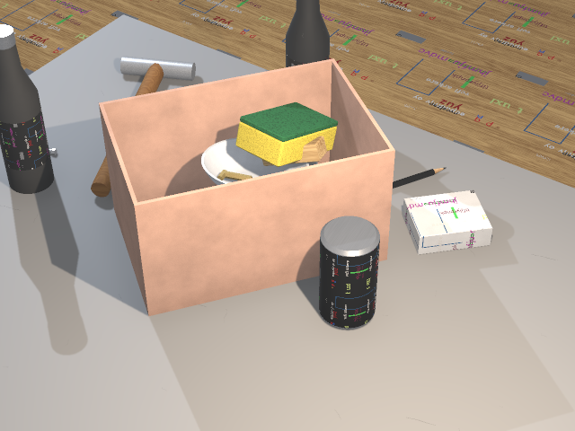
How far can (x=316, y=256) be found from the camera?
1292 millimetres

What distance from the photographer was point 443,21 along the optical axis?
316.7 centimetres

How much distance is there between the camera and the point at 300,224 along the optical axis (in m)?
1.250

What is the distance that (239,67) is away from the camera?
165.9 cm

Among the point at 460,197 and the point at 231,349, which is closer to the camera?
the point at 231,349

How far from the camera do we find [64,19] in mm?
3188

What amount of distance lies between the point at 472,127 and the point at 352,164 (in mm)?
1615

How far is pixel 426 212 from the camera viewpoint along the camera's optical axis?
4.449 ft

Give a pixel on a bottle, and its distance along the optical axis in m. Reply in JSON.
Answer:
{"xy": [22, 123], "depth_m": 1.361}

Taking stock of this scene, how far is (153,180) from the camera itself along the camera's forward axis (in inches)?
54.83

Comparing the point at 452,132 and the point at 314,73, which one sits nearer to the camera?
the point at 314,73

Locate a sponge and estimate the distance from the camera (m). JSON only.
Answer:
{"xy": [284, 132], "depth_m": 1.260}

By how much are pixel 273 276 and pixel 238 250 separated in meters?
0.068

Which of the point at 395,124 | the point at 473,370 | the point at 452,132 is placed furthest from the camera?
the point at 452,132

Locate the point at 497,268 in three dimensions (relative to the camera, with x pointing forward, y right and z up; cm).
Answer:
(132.2, 25.6, -6.5)

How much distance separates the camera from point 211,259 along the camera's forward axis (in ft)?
4.066

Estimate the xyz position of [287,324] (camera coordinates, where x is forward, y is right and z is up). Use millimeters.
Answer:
(1254, 1, -126)

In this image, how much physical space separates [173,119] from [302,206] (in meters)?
0.220

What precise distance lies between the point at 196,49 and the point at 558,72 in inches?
60.92
